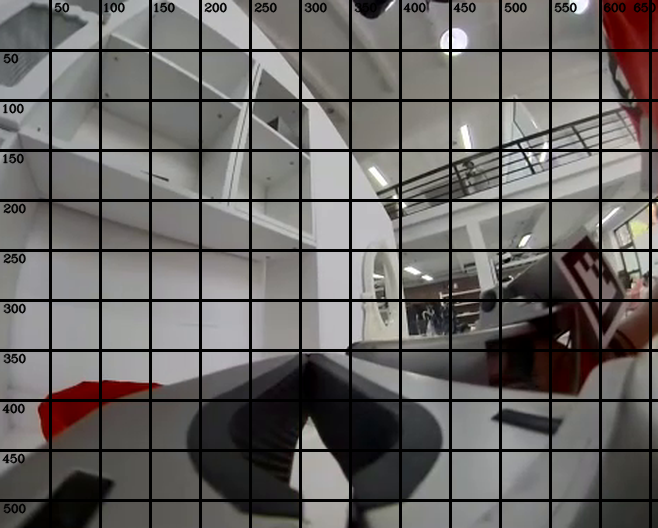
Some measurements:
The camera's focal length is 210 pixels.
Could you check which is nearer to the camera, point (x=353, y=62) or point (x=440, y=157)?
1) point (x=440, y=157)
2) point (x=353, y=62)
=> 2
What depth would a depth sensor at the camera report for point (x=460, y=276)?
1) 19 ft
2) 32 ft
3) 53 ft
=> 1
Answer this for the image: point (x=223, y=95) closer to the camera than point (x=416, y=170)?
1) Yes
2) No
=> 1
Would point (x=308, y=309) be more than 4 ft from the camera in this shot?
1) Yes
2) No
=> 2
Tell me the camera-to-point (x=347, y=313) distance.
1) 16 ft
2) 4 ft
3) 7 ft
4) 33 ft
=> 2
